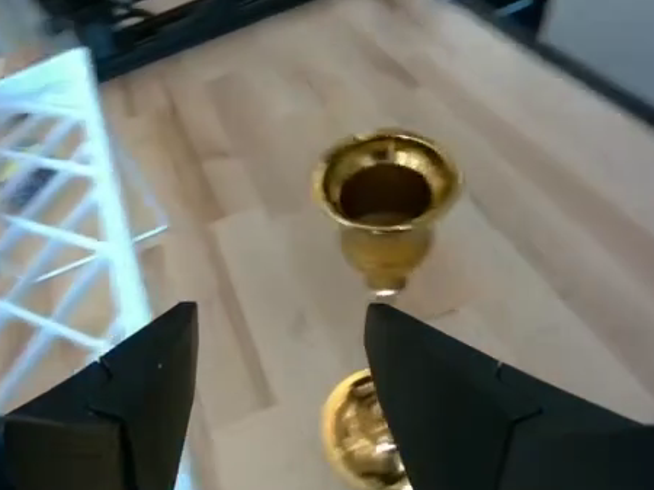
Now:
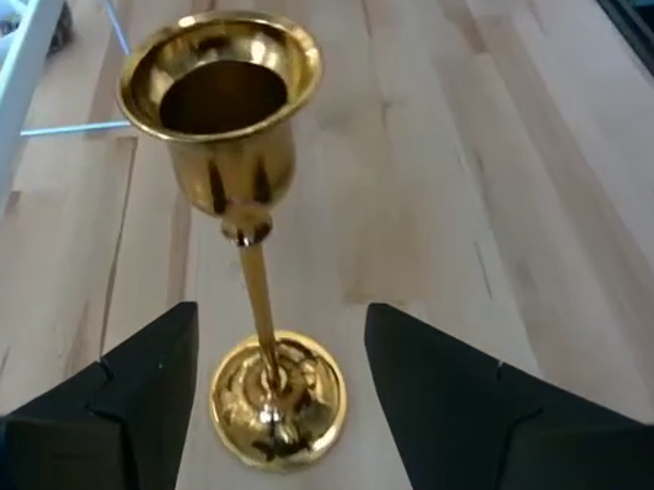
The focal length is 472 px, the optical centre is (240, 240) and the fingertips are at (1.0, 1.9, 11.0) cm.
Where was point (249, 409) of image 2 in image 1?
[368, 443]
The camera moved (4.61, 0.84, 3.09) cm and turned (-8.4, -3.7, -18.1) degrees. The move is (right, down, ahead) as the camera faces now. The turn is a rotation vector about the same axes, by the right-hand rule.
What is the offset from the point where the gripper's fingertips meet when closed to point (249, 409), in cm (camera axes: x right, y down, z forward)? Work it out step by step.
Same point in image 1: (368, 443)
Lens distortion: small
Without the rotation = (368, 443) rotated by (8.4, 3.7, 18.1) degrees = (336, 401)
Shift in x = 336 - 249 = 87 px
Pixels from centre = 336 - 240 = 96 px
Depth = (focal length · move right - pixels from centre · move ahead) / shift = (472 · 4.61 - 96 · 3.09) / 87 = (2175.92 - 296.64) / 87 = 1879.28 / 87 = 21.6 cm
Right of the camera = (x - centre x) · depth / focal length = (249 - 240) · 21.6 / 472 = 0.4 cm
Down from the camera = (y - centre y) · depth / focal length = (409 - 240) · 21.6 / 472 = 7.7 cm
Offset = (right, down, depth) - fingertips = (0.4, 7.7, 21.6) - (1.0, 1.9, 11.0) = (-0.6, 5.8, 10.6) cm
Between the fingers? no
